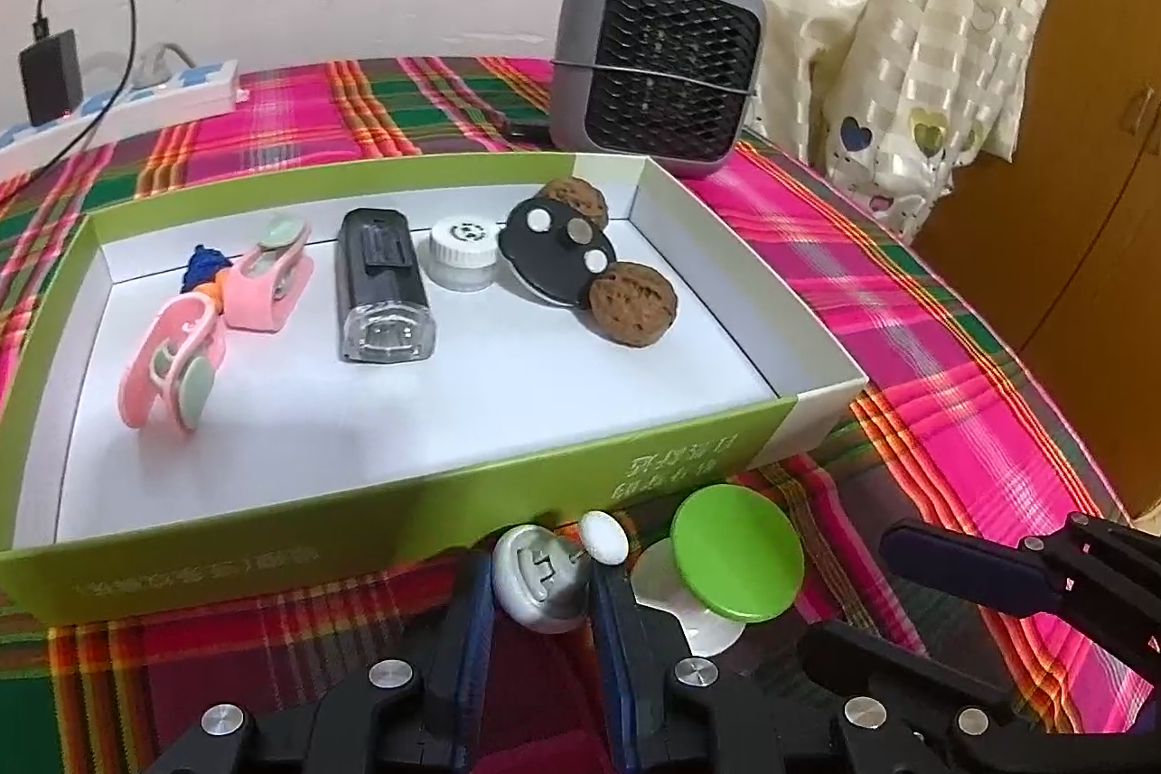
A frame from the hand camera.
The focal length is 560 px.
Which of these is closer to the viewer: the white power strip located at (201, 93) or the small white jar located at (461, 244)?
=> The small white jar
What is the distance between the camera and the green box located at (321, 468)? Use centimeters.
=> 14.1 centimeters
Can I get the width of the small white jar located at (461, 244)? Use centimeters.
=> 2.5 centimeters
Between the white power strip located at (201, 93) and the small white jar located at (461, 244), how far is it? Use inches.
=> 10.9 inches
